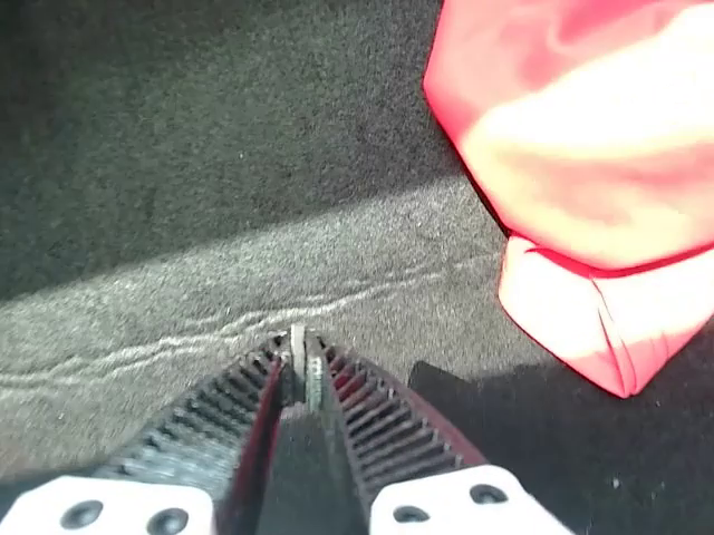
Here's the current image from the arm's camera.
Q1. How far is the red shirt @ (580, 156) from me, looking through this camera? Roughly is fine.
A1. Looks like 0.16 m.

Q2. Where along the depth axis is the spot at pixel (560, 426), counting from the camera? Roughly is fine.
A2. 0.23 m or so.

Q3. From the camera, how far is the spot at pixel (183, 420)? Roughly is fine.
A3. The depth is 0.09 m.

